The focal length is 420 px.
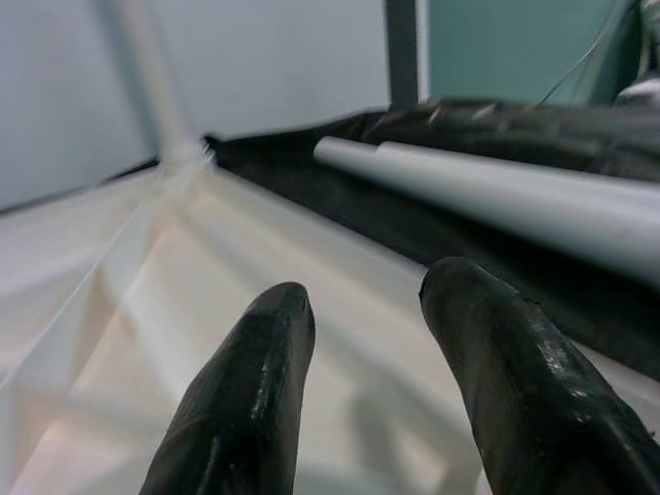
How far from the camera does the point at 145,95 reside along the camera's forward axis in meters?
0.418

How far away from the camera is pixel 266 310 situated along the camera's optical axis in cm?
7.8

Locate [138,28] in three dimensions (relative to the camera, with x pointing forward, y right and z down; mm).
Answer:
(391, -185, -209)

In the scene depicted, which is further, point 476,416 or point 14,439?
point 14,439

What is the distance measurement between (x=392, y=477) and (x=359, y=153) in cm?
33.0

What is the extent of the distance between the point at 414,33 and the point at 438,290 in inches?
29.94

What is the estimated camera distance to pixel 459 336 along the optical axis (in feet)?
0.265

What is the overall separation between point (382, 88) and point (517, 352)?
2.536 ft

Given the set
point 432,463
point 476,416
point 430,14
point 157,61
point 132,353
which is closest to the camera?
point 476,416

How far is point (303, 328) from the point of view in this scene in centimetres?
8.6

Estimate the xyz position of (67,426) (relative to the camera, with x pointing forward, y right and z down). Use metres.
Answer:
(0.201, -0.129, 0.086)

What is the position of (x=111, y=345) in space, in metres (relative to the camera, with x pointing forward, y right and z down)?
(0.256, -0.137, 0.060)

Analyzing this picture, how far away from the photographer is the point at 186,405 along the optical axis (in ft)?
0.206

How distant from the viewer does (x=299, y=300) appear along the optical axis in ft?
0.291

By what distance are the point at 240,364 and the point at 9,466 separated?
0.196 meters

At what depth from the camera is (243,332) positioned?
7.2 centimetres

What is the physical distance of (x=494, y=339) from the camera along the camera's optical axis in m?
0.068

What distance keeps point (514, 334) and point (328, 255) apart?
9.43 inches

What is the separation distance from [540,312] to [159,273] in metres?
0.303

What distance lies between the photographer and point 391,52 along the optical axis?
0.753m

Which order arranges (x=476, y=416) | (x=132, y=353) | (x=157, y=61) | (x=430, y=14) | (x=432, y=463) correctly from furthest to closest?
(x=430, y=14) > (x=157, y=61) > (x=132, y=353) > (x=432, y=463) > (x=476, y=416)

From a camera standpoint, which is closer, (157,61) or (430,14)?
(157,61)

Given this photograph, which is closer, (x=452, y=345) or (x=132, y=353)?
(x=452, y=345)
